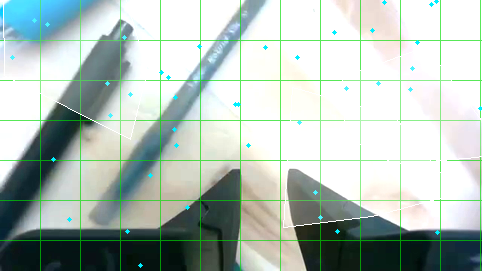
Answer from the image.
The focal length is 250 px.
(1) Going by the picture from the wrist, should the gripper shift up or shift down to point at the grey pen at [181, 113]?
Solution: up
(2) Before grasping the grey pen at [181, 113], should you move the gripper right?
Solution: no
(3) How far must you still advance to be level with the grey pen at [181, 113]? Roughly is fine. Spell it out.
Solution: ten millimetres
